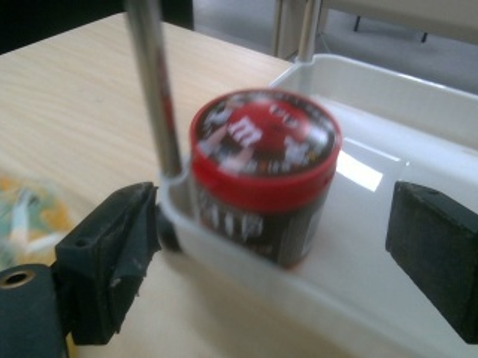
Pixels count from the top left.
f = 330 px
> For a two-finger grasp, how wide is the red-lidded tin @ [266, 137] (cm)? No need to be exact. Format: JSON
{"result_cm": 6}
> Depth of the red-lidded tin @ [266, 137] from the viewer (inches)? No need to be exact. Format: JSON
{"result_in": 5}
